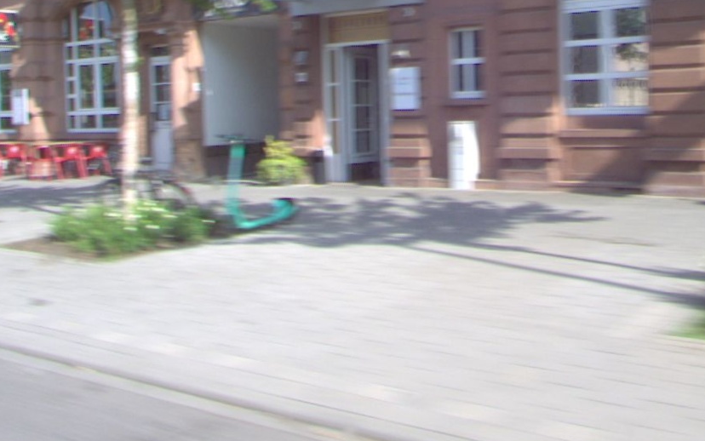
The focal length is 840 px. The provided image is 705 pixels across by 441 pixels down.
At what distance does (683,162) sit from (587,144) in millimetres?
1507

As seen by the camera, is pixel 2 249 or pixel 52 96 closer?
pixel 2 249

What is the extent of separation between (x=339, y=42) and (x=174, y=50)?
3.81 metres

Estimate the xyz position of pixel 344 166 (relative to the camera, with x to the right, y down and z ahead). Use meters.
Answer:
(-0.12, -0.94, 15.22)

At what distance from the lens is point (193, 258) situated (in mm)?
8981

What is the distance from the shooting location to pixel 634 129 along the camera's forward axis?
1149 centimetres

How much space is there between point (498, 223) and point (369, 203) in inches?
111

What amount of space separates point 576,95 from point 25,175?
44.2ft

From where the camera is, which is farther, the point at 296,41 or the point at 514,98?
the point at 296,41

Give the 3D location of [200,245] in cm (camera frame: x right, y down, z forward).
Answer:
(-165, 25, 973)

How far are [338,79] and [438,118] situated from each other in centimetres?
240

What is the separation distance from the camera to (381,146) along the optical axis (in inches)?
655

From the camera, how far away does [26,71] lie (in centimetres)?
2011

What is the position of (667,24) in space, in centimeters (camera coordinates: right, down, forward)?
(427, -254, 1074)

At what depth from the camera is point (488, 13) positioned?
12614 millimetres

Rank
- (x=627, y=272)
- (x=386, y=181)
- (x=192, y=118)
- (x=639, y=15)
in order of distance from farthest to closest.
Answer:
1. (x=192, y=118)
2. (x=386, y=181)
3. (x=639, y=15)
4. (x=627, y=272)

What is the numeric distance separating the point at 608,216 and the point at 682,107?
7.33ft

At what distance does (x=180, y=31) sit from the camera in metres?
16.8

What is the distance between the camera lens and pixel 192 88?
1712 centimetres

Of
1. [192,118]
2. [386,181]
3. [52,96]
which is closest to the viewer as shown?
[386,181]

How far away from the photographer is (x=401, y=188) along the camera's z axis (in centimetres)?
1385

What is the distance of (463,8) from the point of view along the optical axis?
508 inches

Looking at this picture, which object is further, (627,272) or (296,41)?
(296,41)
